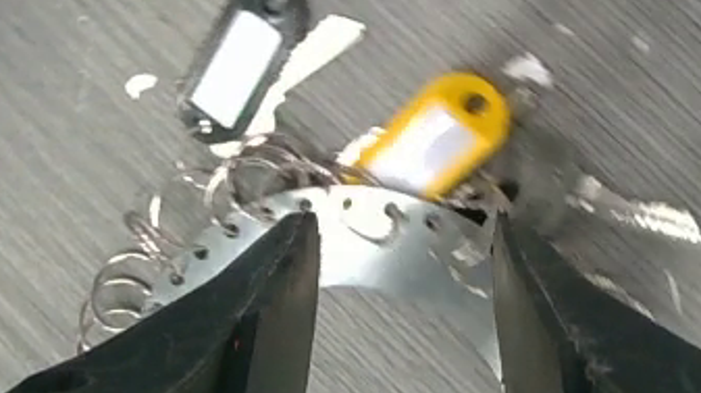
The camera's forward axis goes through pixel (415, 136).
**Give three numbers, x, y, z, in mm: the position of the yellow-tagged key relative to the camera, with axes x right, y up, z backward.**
(9, 2, -199)

